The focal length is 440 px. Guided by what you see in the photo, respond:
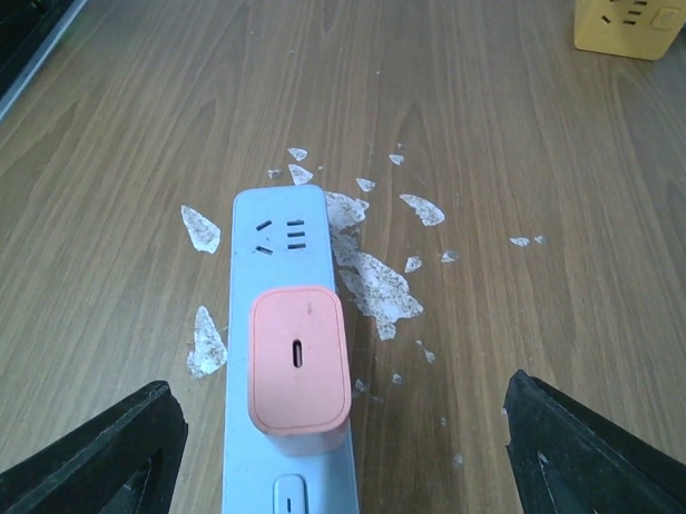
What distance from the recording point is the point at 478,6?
34.5cm

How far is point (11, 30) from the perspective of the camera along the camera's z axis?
31.7cm

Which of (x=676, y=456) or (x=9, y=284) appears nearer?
(x=676, y=456)

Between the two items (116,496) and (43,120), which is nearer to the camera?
(116,496)

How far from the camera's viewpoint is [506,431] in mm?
175

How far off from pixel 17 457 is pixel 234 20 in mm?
318

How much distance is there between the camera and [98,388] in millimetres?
187

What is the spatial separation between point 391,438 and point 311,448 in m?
0.054

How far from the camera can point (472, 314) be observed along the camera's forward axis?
203 millimetres

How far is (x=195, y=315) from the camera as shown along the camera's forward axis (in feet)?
0.672

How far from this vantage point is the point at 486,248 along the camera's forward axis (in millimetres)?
222

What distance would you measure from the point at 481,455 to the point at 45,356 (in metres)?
0.194

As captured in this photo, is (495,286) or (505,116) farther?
(505,116)

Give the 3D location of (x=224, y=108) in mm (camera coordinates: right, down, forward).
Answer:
(-78, -97, 284)

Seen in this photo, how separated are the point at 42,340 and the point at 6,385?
2.2cm

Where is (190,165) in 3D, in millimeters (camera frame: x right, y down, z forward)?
(-90, -54, 257)

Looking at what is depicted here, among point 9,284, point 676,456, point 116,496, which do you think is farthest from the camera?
point 9,284

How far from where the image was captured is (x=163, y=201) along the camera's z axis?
24.2cm

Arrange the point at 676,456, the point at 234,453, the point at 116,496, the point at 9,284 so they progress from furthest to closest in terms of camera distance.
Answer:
the point at 9,284 → the point at 676,456 → the point at 234,453 → the point at 116,496

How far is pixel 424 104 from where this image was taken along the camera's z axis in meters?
0.282

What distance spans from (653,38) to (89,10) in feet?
1.392

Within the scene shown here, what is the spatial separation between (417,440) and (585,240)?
0.135 metres

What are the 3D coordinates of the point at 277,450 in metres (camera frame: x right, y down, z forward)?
(-0.022, 0.065, 0.147)
